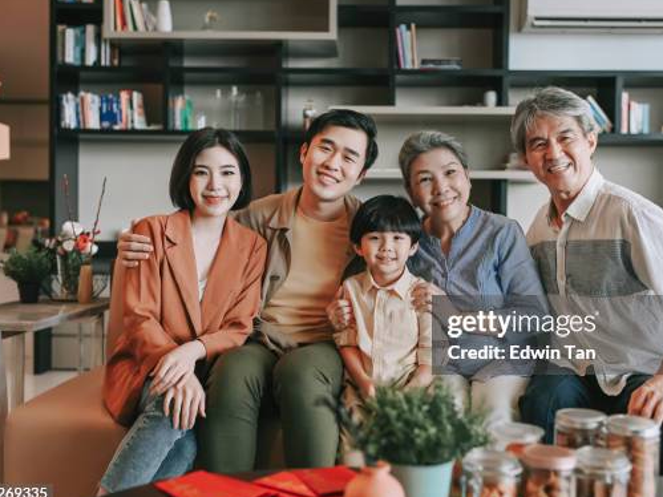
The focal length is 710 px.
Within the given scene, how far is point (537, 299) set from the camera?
1.95 m

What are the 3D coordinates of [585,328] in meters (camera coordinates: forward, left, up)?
(1.89, -0.69, -0.22)

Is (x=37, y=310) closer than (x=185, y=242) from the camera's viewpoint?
No

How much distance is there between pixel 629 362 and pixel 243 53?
3.36 meters

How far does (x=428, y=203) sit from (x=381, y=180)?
237 cm

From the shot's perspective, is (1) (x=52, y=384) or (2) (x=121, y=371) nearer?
(2) (x=121, y=371)

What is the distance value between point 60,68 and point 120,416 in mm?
3089

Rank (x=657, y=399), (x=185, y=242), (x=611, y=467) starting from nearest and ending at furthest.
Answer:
(x=611, y=467) → (x=657, y=399) → (x=185, y=242)

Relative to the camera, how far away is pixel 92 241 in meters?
3.13

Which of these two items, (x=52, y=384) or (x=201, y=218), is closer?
(x=201, y=218)

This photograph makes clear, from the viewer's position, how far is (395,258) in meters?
1.90

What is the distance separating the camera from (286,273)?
2087mm

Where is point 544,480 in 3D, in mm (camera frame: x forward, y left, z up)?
(1045, -317, -346)

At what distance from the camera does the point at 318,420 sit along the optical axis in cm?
171

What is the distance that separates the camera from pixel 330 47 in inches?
168

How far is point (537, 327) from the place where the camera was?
1.95 m

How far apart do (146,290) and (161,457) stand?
0.48 meters

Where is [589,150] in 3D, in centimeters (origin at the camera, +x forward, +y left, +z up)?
(196, -72, 27)

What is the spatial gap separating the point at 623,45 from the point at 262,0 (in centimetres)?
229

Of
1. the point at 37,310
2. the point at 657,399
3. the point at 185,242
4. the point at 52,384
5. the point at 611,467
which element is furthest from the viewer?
the point at 52,384

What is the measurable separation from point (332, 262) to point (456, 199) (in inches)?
16.0

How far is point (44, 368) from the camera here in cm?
448

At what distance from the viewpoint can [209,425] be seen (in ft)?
5.68
